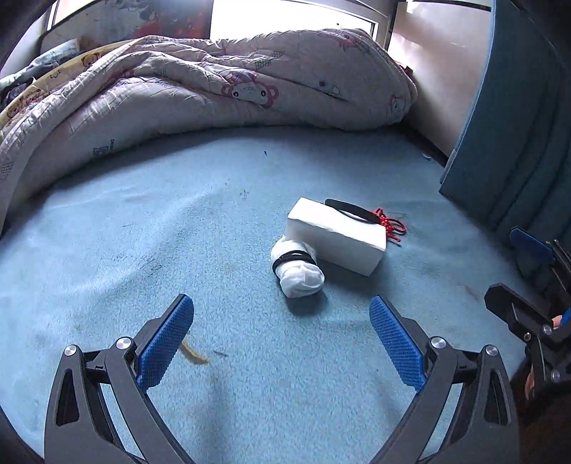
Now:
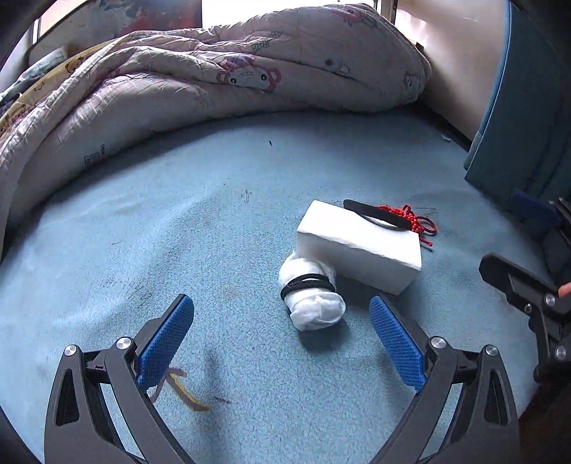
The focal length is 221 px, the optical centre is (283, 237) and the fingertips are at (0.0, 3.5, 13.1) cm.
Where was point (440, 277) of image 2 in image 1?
[407, 267]
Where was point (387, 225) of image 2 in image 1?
[359, 218]
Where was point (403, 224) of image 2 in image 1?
[373, 219]
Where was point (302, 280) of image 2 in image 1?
[290, 254]
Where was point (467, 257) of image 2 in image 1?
[434, 255]
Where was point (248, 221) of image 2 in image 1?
[246, 214]
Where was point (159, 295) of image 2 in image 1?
[168, 267]
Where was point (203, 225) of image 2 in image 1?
[207, 214]
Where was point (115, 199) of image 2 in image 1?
[123, 189]
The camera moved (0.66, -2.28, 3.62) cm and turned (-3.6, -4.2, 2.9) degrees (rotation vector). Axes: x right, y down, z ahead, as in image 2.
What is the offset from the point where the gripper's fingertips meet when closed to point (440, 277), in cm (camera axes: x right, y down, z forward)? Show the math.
In image 1: (407, 267)
Lens distortion: too large to triangulate
Depth by eye ≈ 14.9 cm
Right of the camera ≈ 13.2 cm
Down from the camera ≈ 3.3 cm
Offset = (right, down, depth) − fingertips = (13.2, 3.3, 14.9) − (0.0, 3.5, 13.1) = (13.2, -0.2, 1.8) cm
Between the fingers? no
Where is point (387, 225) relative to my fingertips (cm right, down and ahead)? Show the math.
In image 1: (359, 218)
Lens distortion: small
Without the rotation = (359, 218) rotated by (3.6, 4.2, -2.9) degrees = (377, 199)
Disparity in y = 199 − 225 = -26 px
Pixels from centre = 199 − 237 = -38 px
Depth = (focal length × move down − pixels from centre × move ahead) ÷ disparity = (221 × (-2.28) − (-38) × 3.62) ÷ (-26) = (-503.88 − (-137.56)) ÷ (-26) = -366.32 ÷ (-26) = 14.1 cm
Right of the camera ≈ 7.3 cm
Down from the camera ≈ -0.9 cm
Offset = (right, down, depth) − fingertips = (7.3, -0.9, 14.1) − (0.0, 3.5, 13.1) = (7.3, -4.4, 1.0) cm
Between the fingers? no
